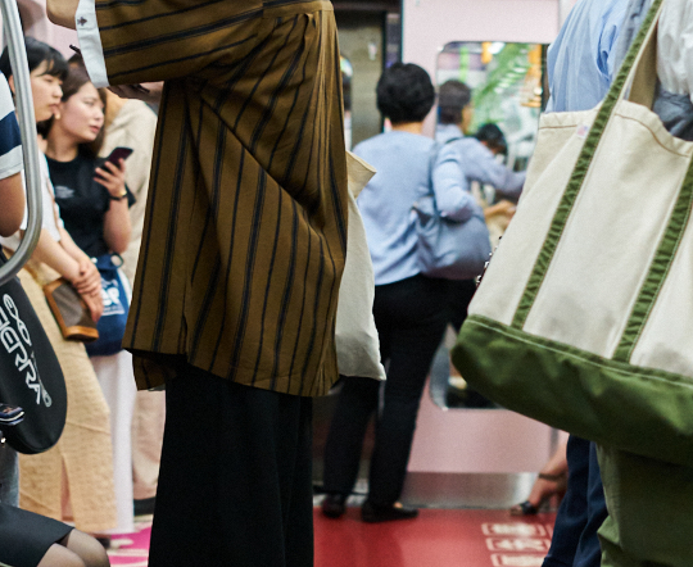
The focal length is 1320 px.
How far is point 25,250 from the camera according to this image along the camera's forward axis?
7.78 ft

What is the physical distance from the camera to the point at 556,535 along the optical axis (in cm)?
236

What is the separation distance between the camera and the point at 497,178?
19.2ft

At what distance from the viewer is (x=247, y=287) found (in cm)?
201

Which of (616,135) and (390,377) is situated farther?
(390,377)

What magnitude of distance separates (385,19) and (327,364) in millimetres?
5254

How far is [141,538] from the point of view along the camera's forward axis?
451 centimetres

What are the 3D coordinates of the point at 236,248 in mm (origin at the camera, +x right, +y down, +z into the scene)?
(-168, -54, 2007)

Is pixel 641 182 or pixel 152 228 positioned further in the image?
pixel 152 228

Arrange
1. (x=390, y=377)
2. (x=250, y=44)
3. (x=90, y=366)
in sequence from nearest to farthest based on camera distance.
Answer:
(x=250, y=44)
(x=90, y=366)
(x=390, y=377)

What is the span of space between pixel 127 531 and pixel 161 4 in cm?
285

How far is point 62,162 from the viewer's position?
4.29 m

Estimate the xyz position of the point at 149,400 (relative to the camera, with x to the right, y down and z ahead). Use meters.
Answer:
(-0.78, 0.46, 5.14)

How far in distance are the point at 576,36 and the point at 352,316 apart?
0.59 m

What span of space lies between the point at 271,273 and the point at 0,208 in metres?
0.87

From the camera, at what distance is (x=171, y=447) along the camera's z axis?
2.07 meters

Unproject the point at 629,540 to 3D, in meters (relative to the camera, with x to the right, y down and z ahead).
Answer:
(0.32, 0.30, 1.55)

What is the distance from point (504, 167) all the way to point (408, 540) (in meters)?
2.09

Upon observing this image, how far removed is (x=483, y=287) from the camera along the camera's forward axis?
4.92 feet

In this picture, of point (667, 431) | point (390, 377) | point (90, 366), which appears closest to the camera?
point (667, 431)

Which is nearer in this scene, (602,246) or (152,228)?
(602,246)

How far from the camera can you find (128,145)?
4.89 meters

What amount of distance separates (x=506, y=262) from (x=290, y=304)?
0.63 m
